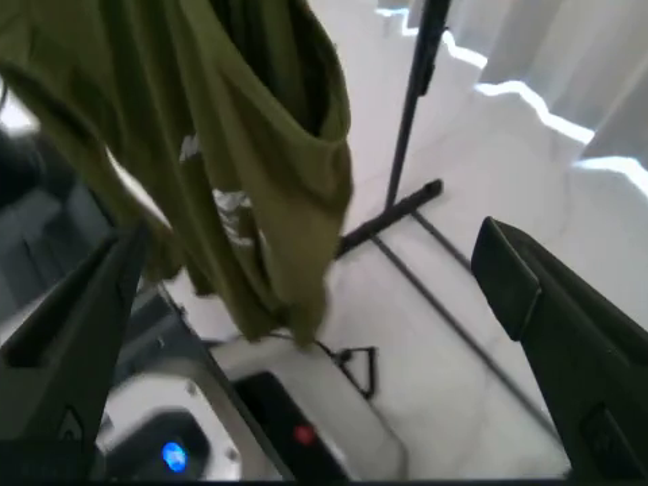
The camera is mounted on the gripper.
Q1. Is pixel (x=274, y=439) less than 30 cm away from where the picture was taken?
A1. No

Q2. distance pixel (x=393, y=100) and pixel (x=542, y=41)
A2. I get 45.0 cm.

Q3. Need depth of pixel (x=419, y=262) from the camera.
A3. 119.4 cm from the camera.

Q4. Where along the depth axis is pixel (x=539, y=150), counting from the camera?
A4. 137.7 cm, roughly.

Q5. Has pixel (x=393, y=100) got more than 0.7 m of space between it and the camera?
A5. Yes

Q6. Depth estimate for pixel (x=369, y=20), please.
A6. Looks like 168.6 cm.

